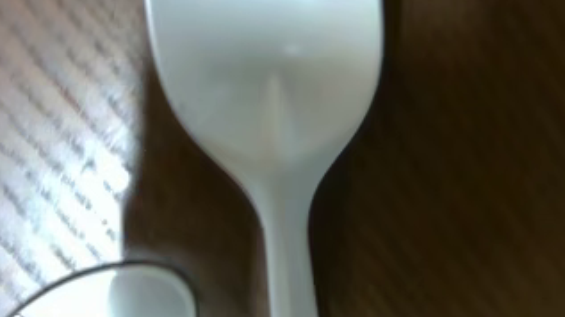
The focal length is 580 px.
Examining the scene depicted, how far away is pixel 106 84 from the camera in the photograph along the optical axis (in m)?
0.108

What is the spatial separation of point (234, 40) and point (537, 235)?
0.070 meters

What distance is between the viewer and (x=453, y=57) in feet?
0.339

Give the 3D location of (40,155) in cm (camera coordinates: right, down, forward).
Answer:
(-4.6, -0.1, 11.2)

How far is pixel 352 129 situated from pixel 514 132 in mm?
31

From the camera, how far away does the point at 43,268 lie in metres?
0.119

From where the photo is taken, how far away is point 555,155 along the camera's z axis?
0.107 metres

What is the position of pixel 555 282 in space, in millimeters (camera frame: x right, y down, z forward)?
(56, 25, 115)

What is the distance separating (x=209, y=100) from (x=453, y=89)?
44mm

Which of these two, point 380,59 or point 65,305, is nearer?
point 380,59

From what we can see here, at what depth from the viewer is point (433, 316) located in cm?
11.8

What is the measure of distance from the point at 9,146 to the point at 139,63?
30 mm

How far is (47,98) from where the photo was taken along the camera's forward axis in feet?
0.358

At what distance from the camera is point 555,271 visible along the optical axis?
0.114m

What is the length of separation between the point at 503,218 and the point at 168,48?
0.071 m

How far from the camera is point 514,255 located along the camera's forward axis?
114 millimetres

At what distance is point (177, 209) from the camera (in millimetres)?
114

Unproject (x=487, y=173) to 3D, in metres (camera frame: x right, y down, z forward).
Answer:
(0.039, 0.003, 0.109)
